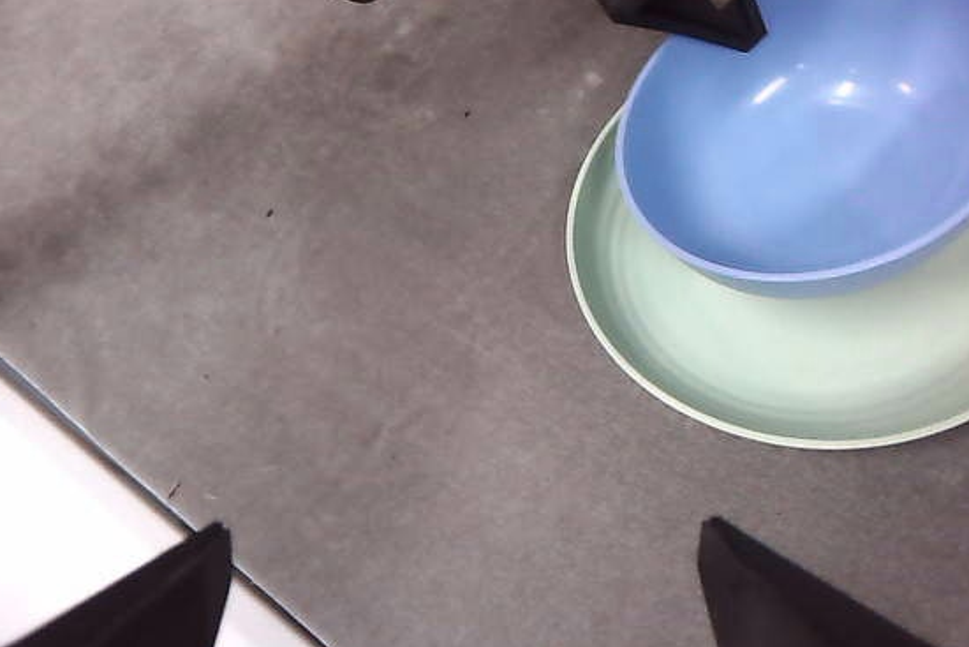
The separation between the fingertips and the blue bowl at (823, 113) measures 0.292m.
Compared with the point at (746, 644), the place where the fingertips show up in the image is higher.
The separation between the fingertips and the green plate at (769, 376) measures 0.236m.
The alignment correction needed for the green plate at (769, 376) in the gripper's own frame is 0.123m to the right and 0.053m down.
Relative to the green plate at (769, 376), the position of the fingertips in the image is lower.
